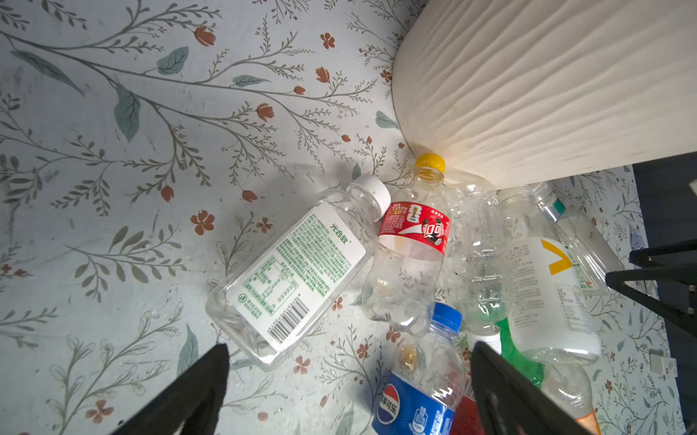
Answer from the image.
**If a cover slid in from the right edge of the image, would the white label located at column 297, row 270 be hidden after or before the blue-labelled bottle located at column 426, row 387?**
after

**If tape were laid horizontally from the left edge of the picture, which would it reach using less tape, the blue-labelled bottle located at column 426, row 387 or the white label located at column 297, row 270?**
the white label

